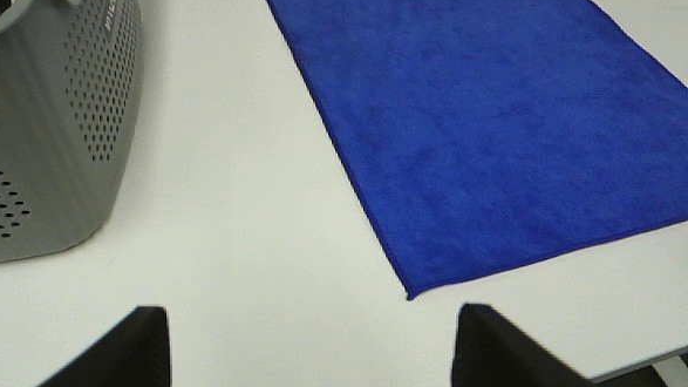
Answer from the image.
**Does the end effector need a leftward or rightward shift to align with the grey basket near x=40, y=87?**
left

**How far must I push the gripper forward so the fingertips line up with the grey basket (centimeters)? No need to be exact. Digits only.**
25

